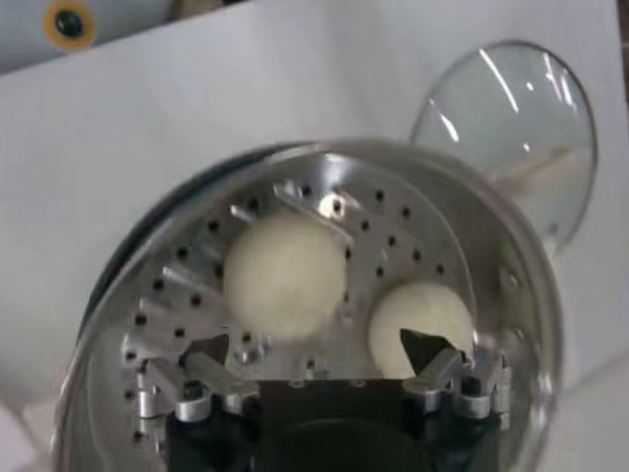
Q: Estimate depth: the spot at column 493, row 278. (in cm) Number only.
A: 30.2
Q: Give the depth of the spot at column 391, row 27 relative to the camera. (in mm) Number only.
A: 439
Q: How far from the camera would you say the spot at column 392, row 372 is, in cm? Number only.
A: 30.1
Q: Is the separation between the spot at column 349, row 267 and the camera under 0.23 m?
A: Nope.
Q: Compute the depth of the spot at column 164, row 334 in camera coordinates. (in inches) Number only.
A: 9.9
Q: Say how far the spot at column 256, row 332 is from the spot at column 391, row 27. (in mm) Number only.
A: 350
